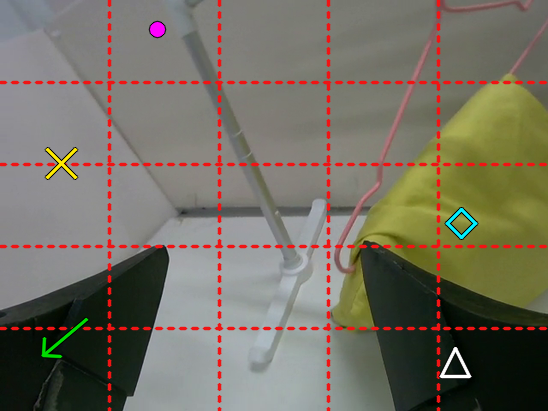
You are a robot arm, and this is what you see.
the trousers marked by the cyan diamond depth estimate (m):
0.268
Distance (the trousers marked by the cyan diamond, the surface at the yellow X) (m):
0.865
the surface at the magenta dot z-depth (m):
0.662
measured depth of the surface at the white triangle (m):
0.073
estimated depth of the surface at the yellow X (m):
0.808
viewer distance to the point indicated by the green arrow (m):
0.071
